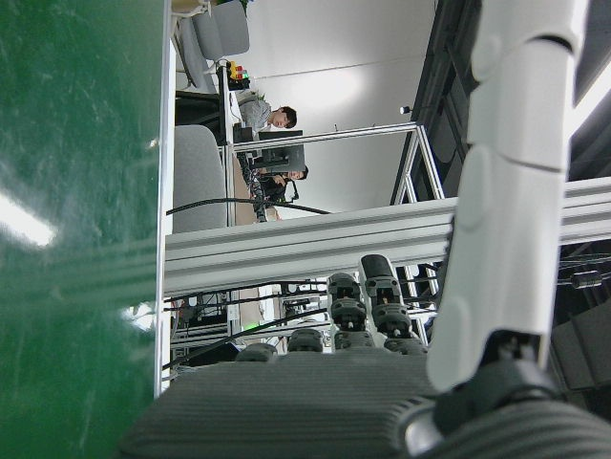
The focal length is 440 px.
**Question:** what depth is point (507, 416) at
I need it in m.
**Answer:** about 0.155m

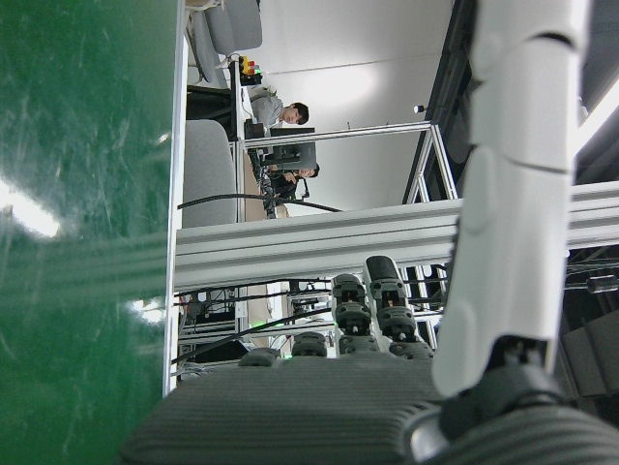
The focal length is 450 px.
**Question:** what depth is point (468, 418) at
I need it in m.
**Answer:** about 0.178m

